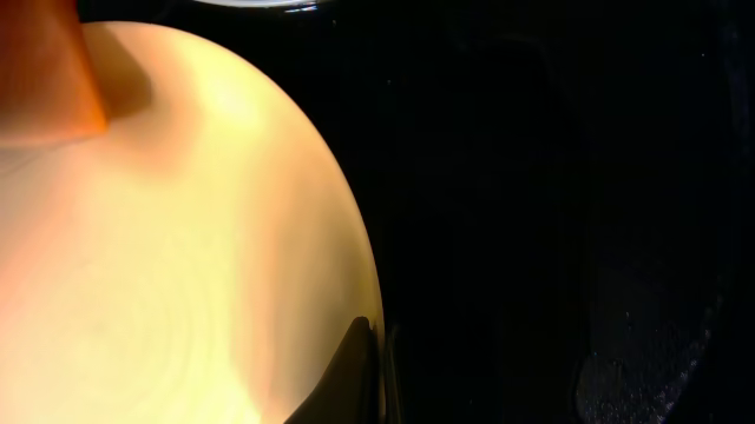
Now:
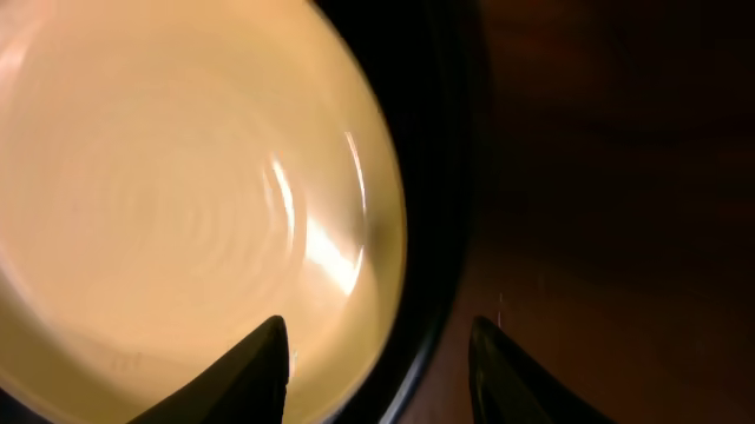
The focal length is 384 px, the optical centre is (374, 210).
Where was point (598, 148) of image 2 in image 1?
out of view
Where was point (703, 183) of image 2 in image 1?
out of view
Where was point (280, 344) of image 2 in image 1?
on the gripper
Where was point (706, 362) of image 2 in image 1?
out of view
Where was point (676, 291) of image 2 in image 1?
out of view
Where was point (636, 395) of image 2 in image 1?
out of view
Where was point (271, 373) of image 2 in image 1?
on the gripper
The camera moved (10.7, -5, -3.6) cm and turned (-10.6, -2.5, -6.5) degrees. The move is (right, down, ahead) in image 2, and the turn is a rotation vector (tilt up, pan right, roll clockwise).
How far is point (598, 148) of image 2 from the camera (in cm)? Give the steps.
In image 1: out of view, so can't triangulate
Estimated depth ≈ 13.3 cm
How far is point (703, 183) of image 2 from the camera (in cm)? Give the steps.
In image 1: out of view, so can't triangulate
Estimated depth ≈ 13.1 cm
